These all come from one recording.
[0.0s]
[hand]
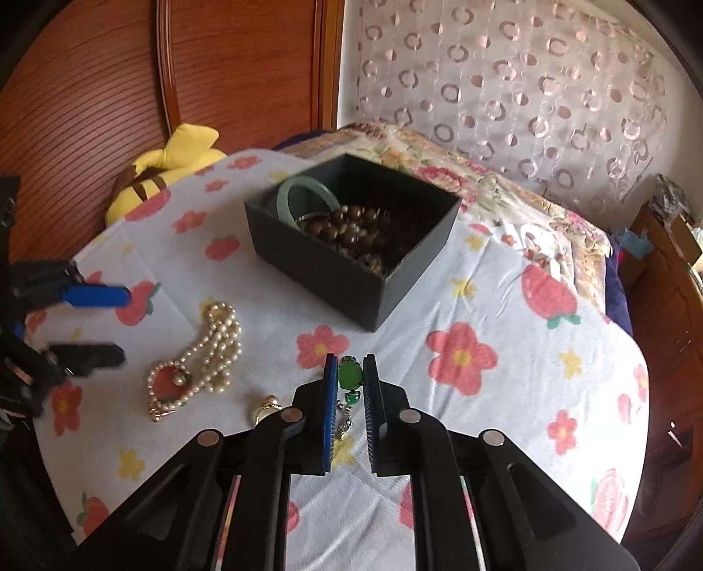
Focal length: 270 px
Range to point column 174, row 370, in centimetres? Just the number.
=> 15.6
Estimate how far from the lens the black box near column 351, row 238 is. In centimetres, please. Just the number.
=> 20.7
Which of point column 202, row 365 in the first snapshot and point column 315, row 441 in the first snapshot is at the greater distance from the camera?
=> point column 202, row 365 in the first snapshot
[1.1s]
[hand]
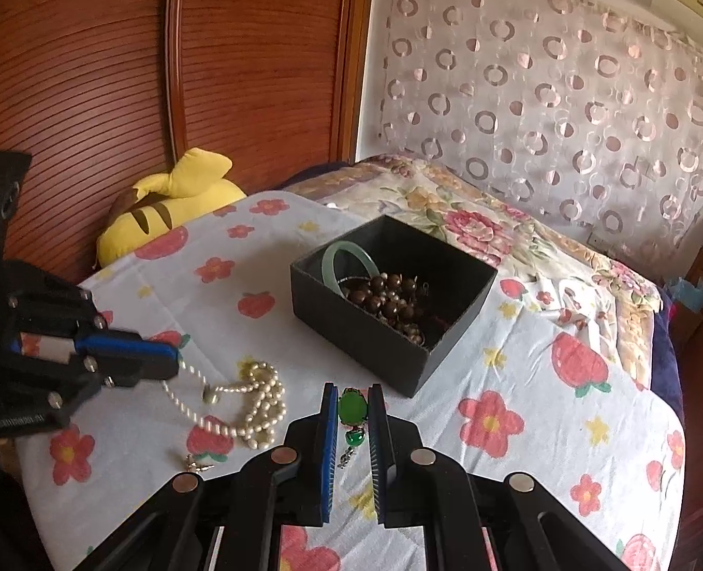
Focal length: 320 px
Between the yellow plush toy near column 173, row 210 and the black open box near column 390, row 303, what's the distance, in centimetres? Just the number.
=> 59.8
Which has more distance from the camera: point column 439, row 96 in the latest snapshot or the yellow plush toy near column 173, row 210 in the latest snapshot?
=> point column 439, row 96 in the latest snapshot
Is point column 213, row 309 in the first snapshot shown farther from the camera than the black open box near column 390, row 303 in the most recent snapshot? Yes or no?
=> No
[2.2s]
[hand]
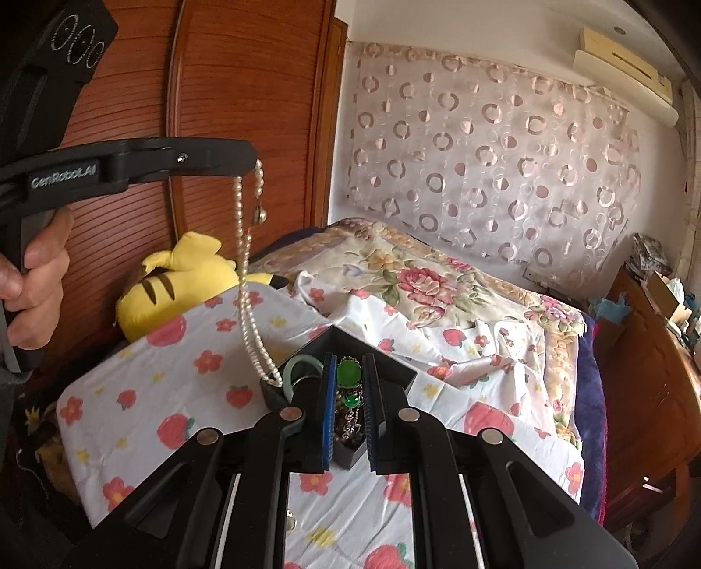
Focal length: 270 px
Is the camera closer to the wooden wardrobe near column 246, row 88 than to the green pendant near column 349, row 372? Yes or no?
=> No
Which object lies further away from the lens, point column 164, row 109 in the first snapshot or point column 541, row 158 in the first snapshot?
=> point column 541, row 158 in the first snapshot
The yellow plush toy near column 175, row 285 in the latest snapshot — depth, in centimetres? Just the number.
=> 63.1
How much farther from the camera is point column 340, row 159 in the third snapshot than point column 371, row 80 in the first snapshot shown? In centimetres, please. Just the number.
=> 51.7
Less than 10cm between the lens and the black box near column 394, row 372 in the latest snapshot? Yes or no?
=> No
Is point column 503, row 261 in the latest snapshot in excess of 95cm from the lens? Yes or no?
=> Yes
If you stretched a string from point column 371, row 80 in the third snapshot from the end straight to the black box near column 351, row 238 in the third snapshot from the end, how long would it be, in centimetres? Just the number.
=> 212.0
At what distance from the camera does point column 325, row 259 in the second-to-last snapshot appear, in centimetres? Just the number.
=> 25.9
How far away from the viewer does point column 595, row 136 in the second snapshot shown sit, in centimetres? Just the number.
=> 126.0
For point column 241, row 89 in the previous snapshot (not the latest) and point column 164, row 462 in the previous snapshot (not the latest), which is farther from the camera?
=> point column 241, row 89 in the previous snapshot (not the latest)
